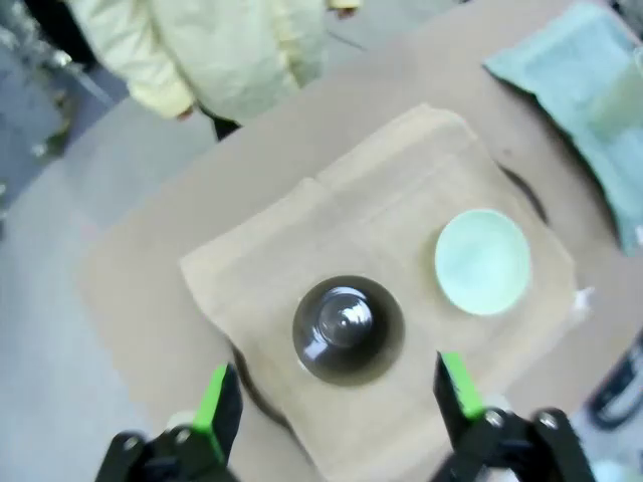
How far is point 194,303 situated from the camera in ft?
1.41

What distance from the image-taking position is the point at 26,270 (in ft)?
4.36

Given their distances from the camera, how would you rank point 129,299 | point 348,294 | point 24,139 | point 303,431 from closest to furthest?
1. point 348,294
2. point 303,431
3. point 129,299
4. point 24,139

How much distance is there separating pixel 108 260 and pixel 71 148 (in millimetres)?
1440

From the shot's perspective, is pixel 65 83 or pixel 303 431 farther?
pixel 65 83

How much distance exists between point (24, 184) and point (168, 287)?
1.71 metres

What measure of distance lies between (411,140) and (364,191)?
9.1 centimetres

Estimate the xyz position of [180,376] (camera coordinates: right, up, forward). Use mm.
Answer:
(-176, -161, 416)

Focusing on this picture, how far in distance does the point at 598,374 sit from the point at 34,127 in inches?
82.23

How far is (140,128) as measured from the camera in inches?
56.38

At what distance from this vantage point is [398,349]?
0.858ft

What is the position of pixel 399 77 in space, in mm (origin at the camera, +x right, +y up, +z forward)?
(111, 241, 473)

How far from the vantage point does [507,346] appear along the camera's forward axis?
39.1cm

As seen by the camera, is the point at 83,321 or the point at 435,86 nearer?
the point at 435,86

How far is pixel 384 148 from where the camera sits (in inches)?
17.91

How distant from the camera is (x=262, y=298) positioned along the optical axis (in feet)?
1.38

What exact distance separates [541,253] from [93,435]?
5.463ft

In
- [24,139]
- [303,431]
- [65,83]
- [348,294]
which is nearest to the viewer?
[348,294]

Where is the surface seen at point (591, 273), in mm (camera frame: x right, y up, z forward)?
(385, -37, 419)

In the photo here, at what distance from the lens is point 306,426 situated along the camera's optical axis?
1.279 feet

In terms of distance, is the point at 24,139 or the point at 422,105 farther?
the point at 24,139

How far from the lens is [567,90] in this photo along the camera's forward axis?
1.498 ft

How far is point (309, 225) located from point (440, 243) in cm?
15.0
